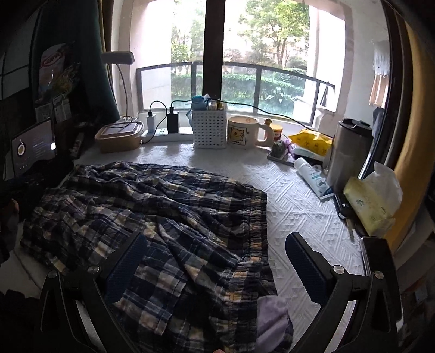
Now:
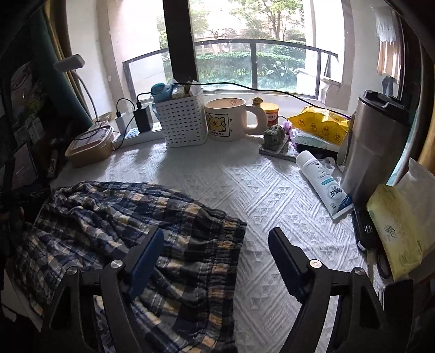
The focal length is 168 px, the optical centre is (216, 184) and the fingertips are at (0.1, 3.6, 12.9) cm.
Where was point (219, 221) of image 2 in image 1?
[250, 188]
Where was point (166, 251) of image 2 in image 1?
[215, 205]
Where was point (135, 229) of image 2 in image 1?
[185, 193]
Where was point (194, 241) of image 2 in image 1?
[235, 199]
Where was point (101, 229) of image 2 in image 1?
[150, 194]
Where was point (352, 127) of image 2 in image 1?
[333, 142]
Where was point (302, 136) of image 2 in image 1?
[299, 149]
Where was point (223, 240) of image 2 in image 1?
[254, 198]
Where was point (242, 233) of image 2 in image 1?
[265, 196]
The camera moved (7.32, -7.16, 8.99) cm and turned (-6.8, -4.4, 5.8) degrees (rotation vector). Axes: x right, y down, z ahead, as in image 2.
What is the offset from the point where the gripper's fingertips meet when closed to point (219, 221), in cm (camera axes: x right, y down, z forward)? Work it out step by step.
Same point in image 1: (250, 188)
Lens distortion: small
With the camera's turn undone = (250, 188) rotated by (6.8, 4.4, -5.8) degrees = (263, 164)
Disparity in y = 164 - 221 = -57 px
Pixels from centre = 164 - 184 = -20 px
Depth = (focal length * move down - pixels from centre * move ahead) / disparity = (168 * (-7.16) - (-20) * 8.99) / (-57) = (-1202.88 - (-179.8)) / (-57) = -1023.08 / (-57) = 17.9 cm
Right of the camera = (x - centre x) * depth / focal length = (219 - 216) * 17.9 / 168 = 0.3 cm
Down from the camera = (y - centre y) * depth / focal length = (221 - 184) * 17.9 / 168 = 3.9 cm
From the fingertips = (right, down, depth) - fingertips = (0.3, 3.9, 17.9) - (0.1, 3.6, 12.9) = (0.2, 0.3, 5.0) cm
Would the fingertips close on that exact spot? no
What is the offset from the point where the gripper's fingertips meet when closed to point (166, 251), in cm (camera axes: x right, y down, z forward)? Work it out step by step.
Same point in image 1: (215, 205)
Lens distortion: too large to triangulate
Estimated depth ≈ 16.3 cm
Right of the camera ≈ -5.3 cm
Down from the camera ≈ 7.1 cm
From the fingertips = (right, down, depth) - fingertips = (-5.3, 7.1, 16.3) - (0.1, 3.6, 12.9) = (-5.4, 3.5, 3.4) cm
Would the fingertips close on that exact spot? no
